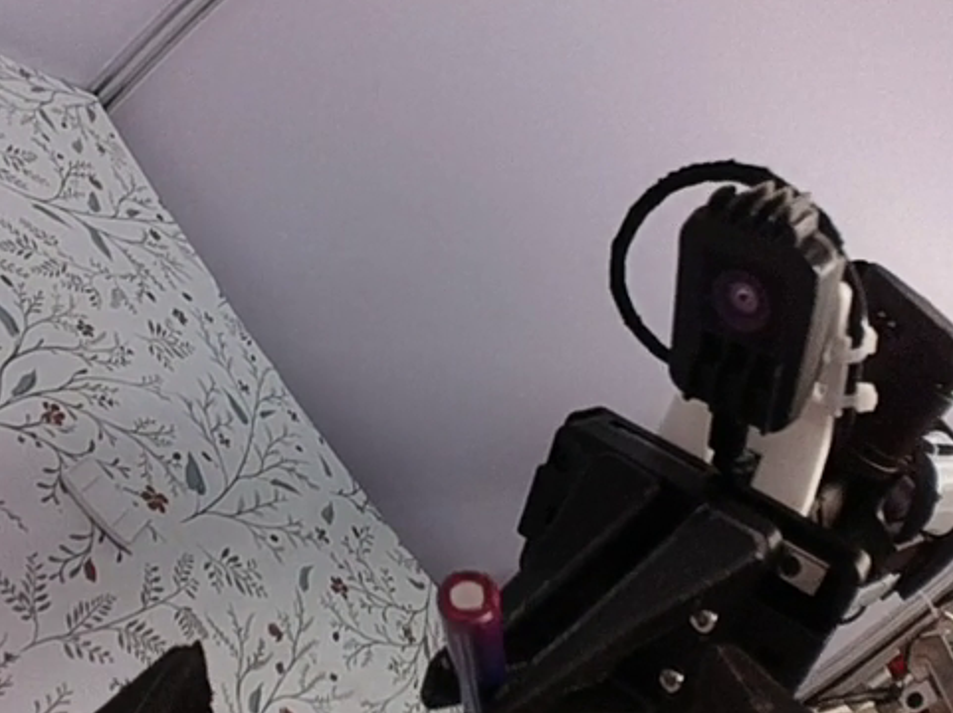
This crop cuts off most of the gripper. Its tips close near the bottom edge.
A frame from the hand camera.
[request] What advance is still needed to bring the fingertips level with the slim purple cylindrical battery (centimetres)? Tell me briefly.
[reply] Around 1.5 cm forward.
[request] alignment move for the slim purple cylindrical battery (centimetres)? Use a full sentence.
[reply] 0.2 cm to the right and 0.5 cm up should do it.
